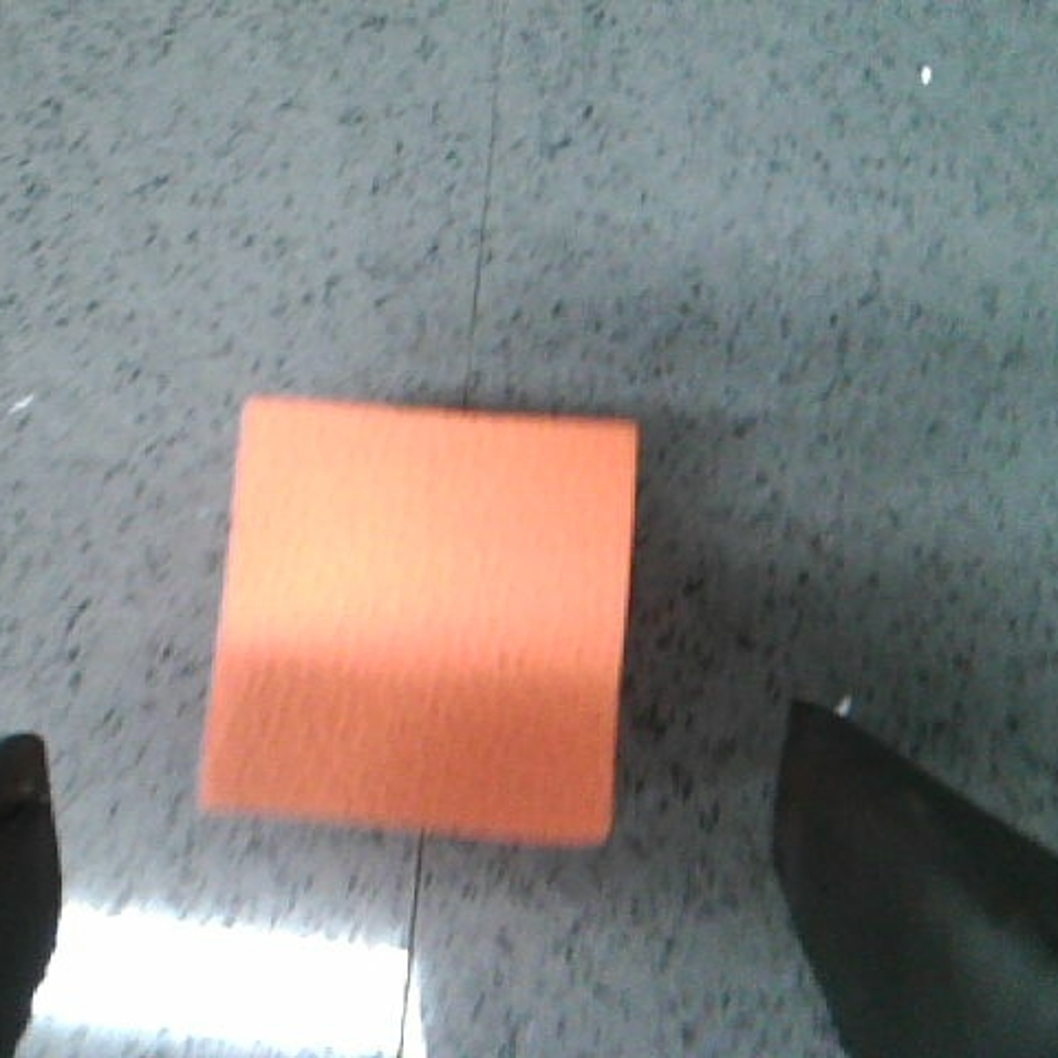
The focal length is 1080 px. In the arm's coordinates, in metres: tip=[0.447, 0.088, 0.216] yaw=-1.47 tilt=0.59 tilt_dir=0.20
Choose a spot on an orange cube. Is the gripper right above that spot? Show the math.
Orange cube: pixel (426, 596)
Where the gripper would land: (441, 789)
Error right in the picture ≈ -0.001 m
Error up in the picture ≈ 0.027 m
Picture right, in the arm's axes = (cos(yaw), sin(yaw)) = (cos(-1.47), sin(-1.47)) = (0.101, -0.995)
Picture up, in the arm's axes = (-sin(yaw), cos(yaw)) = (0.995, 0.101)
Move = error right × picture right + error up × picture up = -0.001 × (0.101, -0.995) + 0.027 × (0.995, 0.101) = (0.027, 0.004) m
Target = tip + move = (0.447, 0.088) + (0.027, 0.004) = (0.474, 0.092) m
Length of the move = √(0.027² + 0.004²) = 0.027 m
Lined up (within 0.02 m)? 0.027 ≥ 0.02, so no
